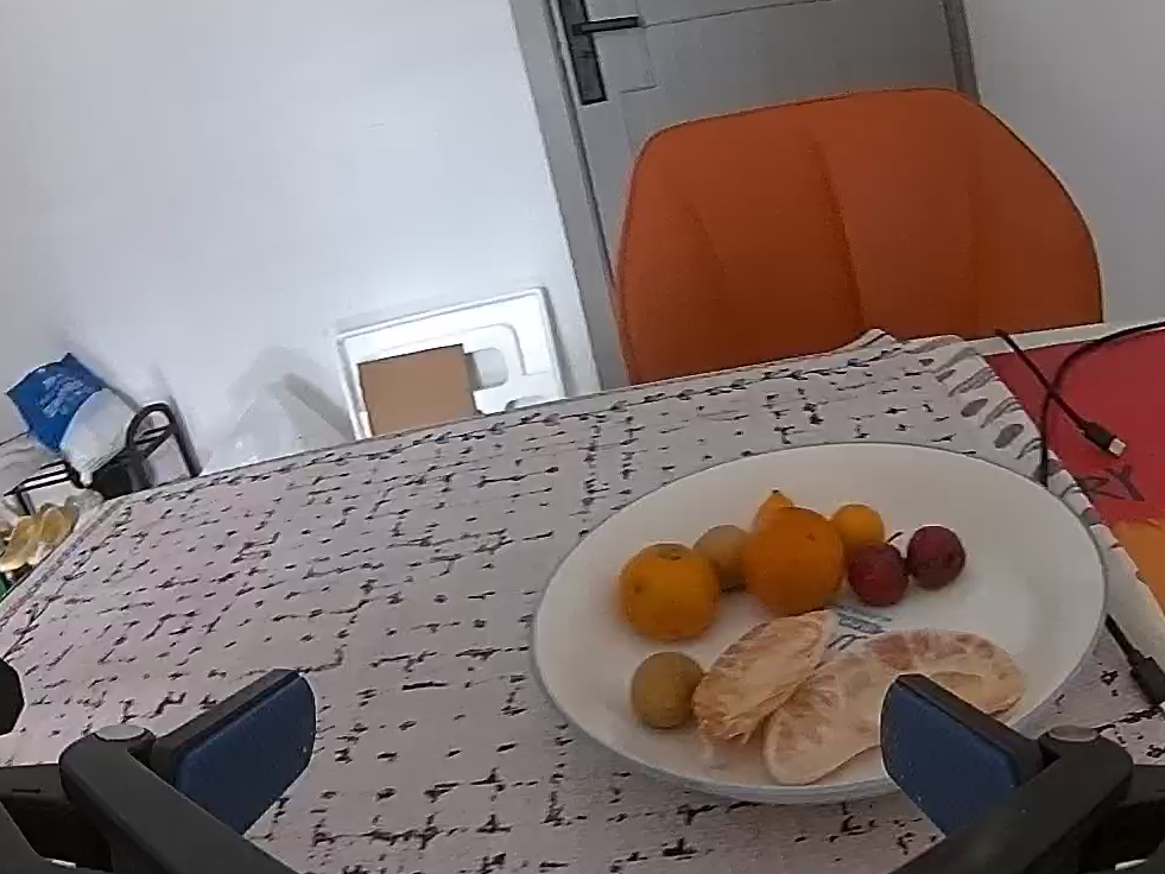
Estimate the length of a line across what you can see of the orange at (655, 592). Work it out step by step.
Actual size ≈ 3.8 cm
Edges: (619, 592), (719, 592)
Size in the image = 719 − 619 = 100 px
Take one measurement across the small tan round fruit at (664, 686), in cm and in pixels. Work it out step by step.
Actual size ≈ 2.7 cm
Edges: (653, 727), (674, 652)
Size in the image = √((674 − 653)² + (727 − 652)²) = 78 px
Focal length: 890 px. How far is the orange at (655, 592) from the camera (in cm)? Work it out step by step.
Distance = focal length × actual size / size in the image = 890 × 3.8 / 100 = 33.8 cm
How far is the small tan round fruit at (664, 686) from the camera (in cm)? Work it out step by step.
Distance = focal length × actual size / size in the image = 890 × 2.7 / 78 = 30.8 cm
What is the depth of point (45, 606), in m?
0.51
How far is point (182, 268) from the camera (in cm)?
183.1
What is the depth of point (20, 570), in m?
1.94
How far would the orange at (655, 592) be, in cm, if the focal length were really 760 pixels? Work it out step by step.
Distance = focal length × actual size / size in the image = 760 × 3.8 / 100 = 28.9 cm
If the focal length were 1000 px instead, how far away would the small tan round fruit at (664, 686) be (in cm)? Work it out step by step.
Distance = focal length × actual size / size in the image = 1000 × 2.7 / 78 = 34.6 cm
